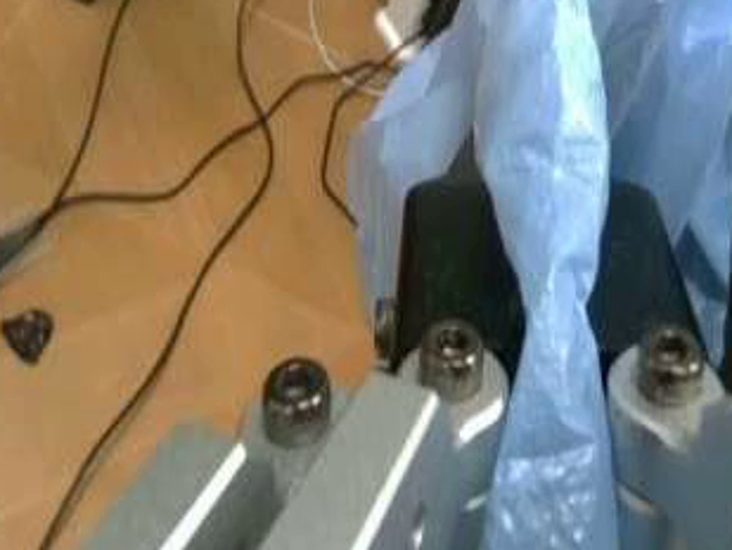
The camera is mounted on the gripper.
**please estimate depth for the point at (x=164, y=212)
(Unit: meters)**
1.086 metres

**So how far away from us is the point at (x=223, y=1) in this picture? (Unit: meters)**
1.293 metres

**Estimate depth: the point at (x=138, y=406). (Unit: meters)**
0.959 metres

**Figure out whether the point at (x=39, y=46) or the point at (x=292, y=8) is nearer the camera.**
The point at (x=39, y=46)

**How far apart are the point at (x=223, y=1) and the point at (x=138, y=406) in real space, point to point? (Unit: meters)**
0.567 metres

